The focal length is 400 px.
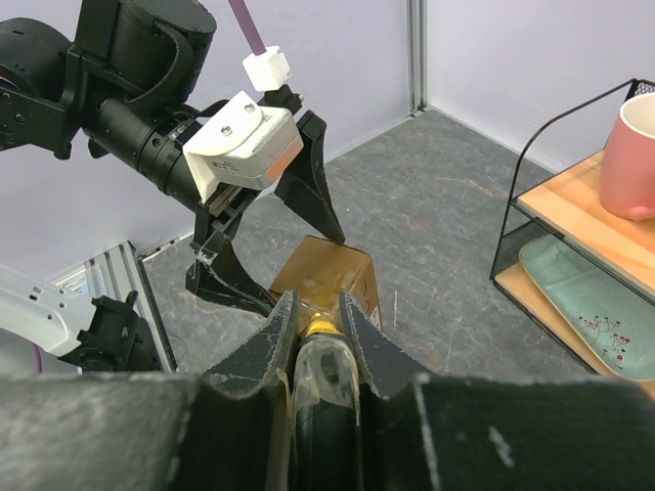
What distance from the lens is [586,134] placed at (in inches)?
25.37

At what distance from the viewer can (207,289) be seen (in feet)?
0.946

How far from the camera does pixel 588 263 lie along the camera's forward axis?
1.756 feet

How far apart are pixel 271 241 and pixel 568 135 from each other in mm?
543

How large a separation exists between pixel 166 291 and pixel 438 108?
27.77 inches

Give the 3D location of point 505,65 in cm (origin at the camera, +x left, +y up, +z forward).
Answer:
(-32.3, 32.6, 71.5)

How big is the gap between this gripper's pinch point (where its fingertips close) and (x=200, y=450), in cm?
11.3

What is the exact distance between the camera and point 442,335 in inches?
21.41

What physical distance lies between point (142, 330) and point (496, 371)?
511 millimetres

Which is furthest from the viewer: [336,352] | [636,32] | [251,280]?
[636,32]

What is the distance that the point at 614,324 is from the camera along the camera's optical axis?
484 millimetres

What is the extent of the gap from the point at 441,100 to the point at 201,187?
2.656ft

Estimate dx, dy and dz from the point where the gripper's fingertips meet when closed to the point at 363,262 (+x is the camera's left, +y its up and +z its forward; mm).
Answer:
(-35, 7, 204)

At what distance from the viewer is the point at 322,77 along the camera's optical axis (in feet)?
2.655

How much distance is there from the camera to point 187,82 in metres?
0.260

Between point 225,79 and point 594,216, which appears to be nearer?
point 594,216

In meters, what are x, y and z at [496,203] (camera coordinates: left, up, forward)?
(-0.293, 0.074, 0.684)

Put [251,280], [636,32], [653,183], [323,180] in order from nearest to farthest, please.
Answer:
[251,280]
[323,180]
[653,183]
[636,32]

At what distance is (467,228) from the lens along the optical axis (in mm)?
660

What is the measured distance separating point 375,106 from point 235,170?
0.782 meters

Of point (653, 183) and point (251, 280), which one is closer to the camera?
point (251, 280)

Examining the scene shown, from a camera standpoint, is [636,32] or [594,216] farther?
[636,32]

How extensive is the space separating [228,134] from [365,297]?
0.217m

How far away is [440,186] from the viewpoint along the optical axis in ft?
2.418

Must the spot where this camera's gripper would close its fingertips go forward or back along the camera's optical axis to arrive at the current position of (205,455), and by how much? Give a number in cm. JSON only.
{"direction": "back", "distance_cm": 11.2}

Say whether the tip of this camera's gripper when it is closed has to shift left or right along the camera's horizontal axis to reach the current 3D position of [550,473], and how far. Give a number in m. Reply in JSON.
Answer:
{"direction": "right", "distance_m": 0.019}

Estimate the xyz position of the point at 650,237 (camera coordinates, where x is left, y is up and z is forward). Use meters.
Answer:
(-0.320, 0.009, 0.390)
